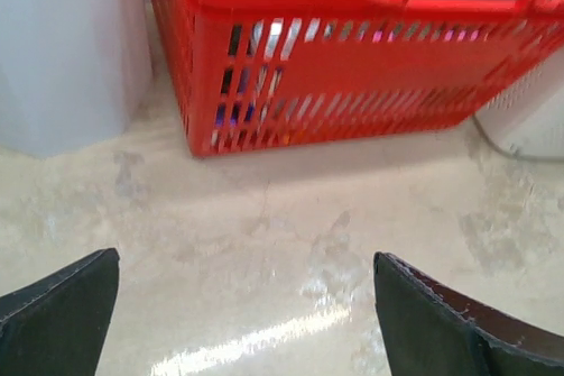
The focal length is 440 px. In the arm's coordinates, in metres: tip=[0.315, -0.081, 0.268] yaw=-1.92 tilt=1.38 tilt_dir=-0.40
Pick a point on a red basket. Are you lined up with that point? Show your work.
Red basket: at (364, 62)
Going straight down, the gripper lands at: (183, 371)
Gap right in the image ≈ 0.128 m
Gap up in the image ≈ 0.240 m
Image right, in the arm's axes = (cos(yaw), sin(yaw)) = (cos(-1.92), sin(-1.92)) = (-0.342, -0.940)
Image up, in the arm's axes = (-sin(yaw), cos(yaw)) = (0.940, -0.342)
Move = gap right * image right + gap up * image up = 0.128 * (-0.342, -0.940) + 0.240 * (0.940, -0.342) = (0.182, -0.202) m
New position = tip + move = (0.315, -0.081) + (0.182, -0.202) = (0.497, -0.283) m
Distance to move = sqrt(0.182^2 + (-0.202)^2) = 0.272 m
Lined up (within 0.02 m)? 0.272 >= 0.02, so no
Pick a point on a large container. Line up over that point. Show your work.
Large container: at (28, 2)
Going straight down, the gripper lands at: (183, 371)
Gap right in the image ≈ -0.144 m
Gap up in the image ≈ 0.220 m
Image right, in the arm's axes = (cos(yaw), sin(yaw)) = (cos(-1.92), sin(-1.92)) = (-0.342, -0.940)
Image up, in the arm's axes = (-sin(yaw), cos(yaw)) = (0.940, -0.342)
Move = gap right * image right + gap up * image up = -0.144 * (-0.342, -0.940) + 0.220 * (0.940, -0.342) = (0.256, 0.060) m
New position = tip + move = (0.315, -0.081) + (0.256, 0.060) = (0.571, -0.021) m
Distance to move = sqrt(0.256^2 + 0.060^2) = 0.263 m
Already lined up (within 0.02 m)? 0.263 >= 0.02, so no
